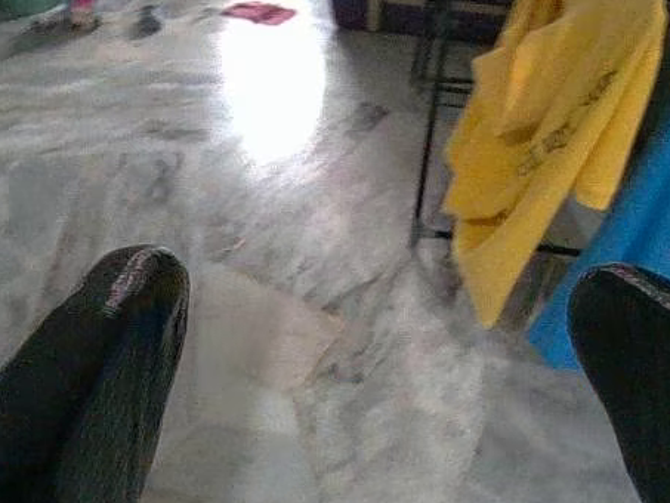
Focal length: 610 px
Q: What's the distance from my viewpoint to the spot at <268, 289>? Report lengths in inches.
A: Looks like 46.6 inches.
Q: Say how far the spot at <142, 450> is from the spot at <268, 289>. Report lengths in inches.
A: Looks like 43.5 inches.
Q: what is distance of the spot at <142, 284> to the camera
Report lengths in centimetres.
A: Approximately 8.4 centimetres.
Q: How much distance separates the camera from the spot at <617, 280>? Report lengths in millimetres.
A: Estimated at 88 millimetres.
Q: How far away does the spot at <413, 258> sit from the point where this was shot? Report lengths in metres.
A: Around 1.280 metres.
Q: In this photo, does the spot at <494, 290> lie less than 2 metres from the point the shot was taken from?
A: yes
